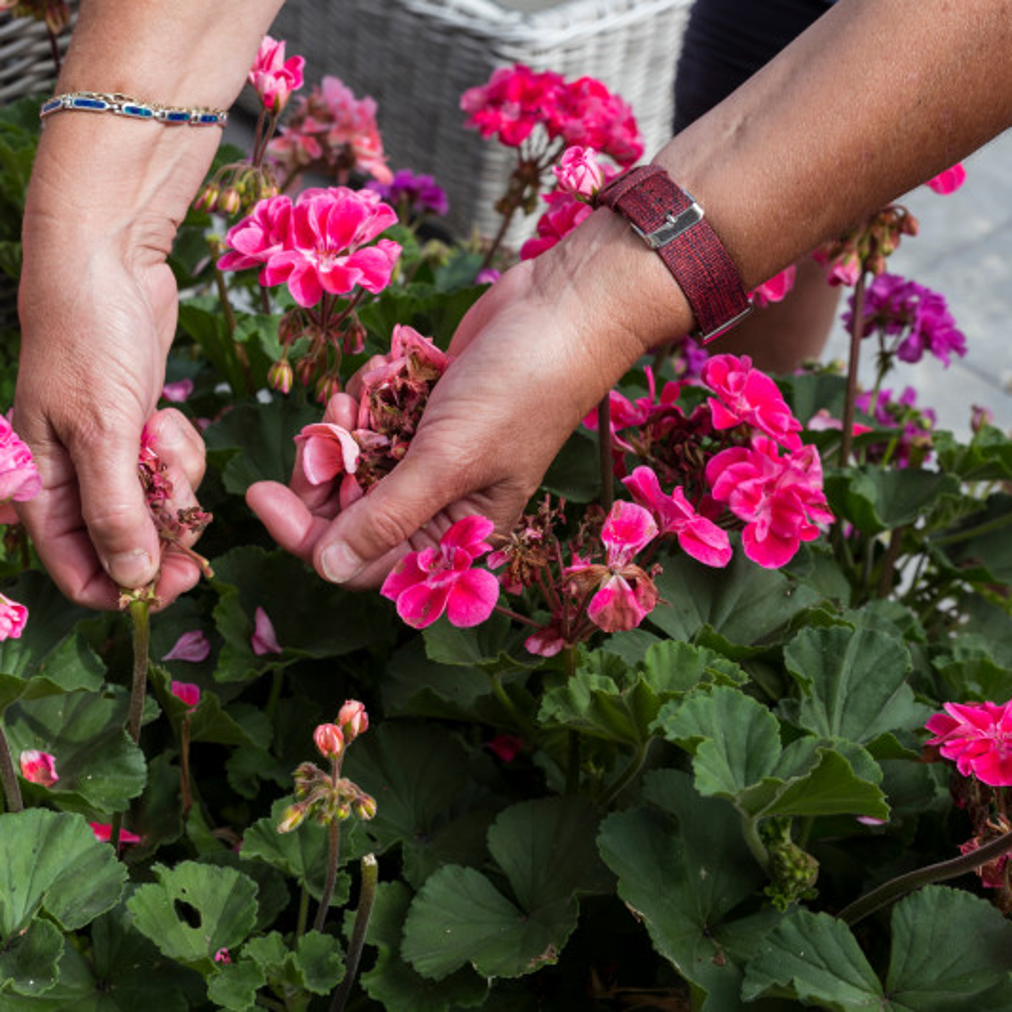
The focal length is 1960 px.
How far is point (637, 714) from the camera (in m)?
0.620
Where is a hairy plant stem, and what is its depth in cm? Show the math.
Position in the image: (135, 693)
Opposite edges: (118, 853), (145, 600)
Span in the image = √((145 - 118)² + (853 - 600)²) = 254 px
Physical span ≈ 7.9 cm
Depth = focal length × physical span / span in the image = 1960 × 7.9 / 254 = 61.0 cm
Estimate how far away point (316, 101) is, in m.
0.912
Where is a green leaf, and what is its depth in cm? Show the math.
Position in the image: (690, 883)
Opposite edges: (644, 781), (739, 1007)
Span in the image = √((739 - 644)² + (1007 - 781)²) = 245 px
Physical span ≈ 7.7 cm
Depth = focal length × physical span / span in the image = 1960 × 7.7 / 245 = 61.6 cm
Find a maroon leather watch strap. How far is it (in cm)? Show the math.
Position in the image: (682, 245)
Opposite edges: (629, 169), (737, 321)
Span in the image = √((737 - 629)² + (321 - 169)²) = 186 px
Physical span ≈ 6.1 cm
Depth = focal length × physical span / span in the image = 1960 × 6.1 / 186 = 64.3 cm
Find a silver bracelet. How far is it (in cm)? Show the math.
Position in the image: (133, 109)
Opposite edges: (42, 103), (224, 118)
Span in the image = √((224 - 42)² + (118 - 103)²) = 183 px
Physical span ≈ 6.6 cm
Depth = focal length × physical span / span in the image = 1960 × 6.6 / 183 = 70.7 cm
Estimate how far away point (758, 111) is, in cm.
63.4
